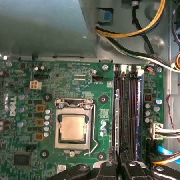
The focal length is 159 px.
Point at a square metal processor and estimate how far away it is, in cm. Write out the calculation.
Location: (73, 127)
Endpoints: (60, 127), (85, 128)
Apparent size = √((85 - 60)² + (128 - 127)²) = 25 px
Real size ≈ 3.3 cm
Distance = focal length × real size / apparent size = 159 × 3.3 / 25 = 21.0 cm
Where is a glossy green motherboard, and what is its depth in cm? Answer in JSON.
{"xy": [25, 137], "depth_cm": 21.1}
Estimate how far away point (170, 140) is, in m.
0.22
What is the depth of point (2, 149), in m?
0.21
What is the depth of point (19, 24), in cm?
13.0
